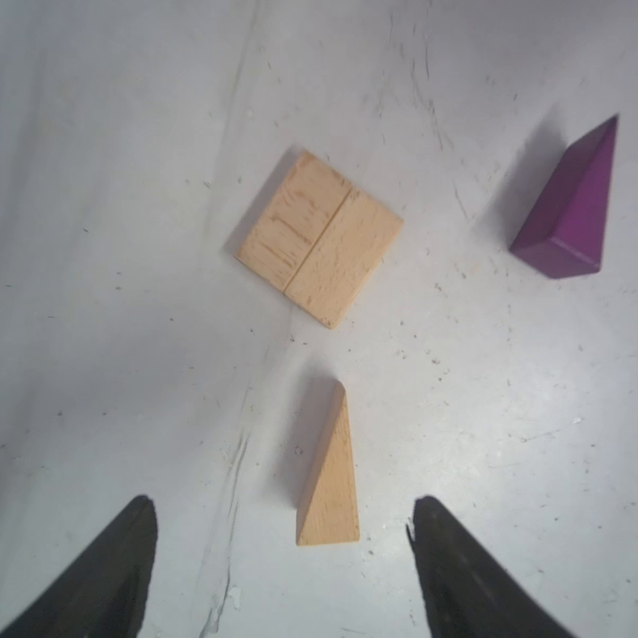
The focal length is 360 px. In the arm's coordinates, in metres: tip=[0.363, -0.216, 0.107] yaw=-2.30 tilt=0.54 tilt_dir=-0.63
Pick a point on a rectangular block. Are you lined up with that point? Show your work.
Rectangular block: at (344, 258)
Spot straight below the gripper: (300, 435)
Error right in the picture ≈ 0.021 m
Error up in the picture ≈ 0.080 m
Picture right, in the arm's axes = (cos(yaw), sin(yaw)) = (cos(-2.30), sin(-2.30)) = (-0.666, -0.746)
Picture up, in the arm's axes = (-sin(yaw), cos(yaw)) = (0.746, -0.666)
Move = error right × picture right + error up × picture up = 0.021 × (-0.666, -0.746) + 0.080 × (0.746, -0.666) = (0.046, -0.069) m
Target = tip + move = (0.363, -0.216) + (0.046, -0.069) = (0.409, -0.285) m
Length of the move = √(0.046² + (-0.069)²) = 0.083 m
Lined up (within 0.02 m)? 0.083 ≥ 0.02, so no
